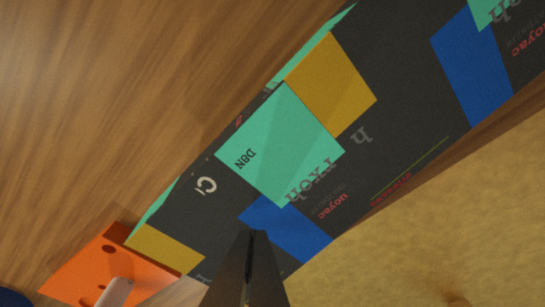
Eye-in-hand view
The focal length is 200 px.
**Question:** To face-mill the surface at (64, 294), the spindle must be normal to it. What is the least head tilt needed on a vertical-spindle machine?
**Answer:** Roughly 0 deg

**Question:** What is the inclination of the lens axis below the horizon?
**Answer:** Roughly 62 deg

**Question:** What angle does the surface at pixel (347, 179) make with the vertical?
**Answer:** Roughly 80 deg

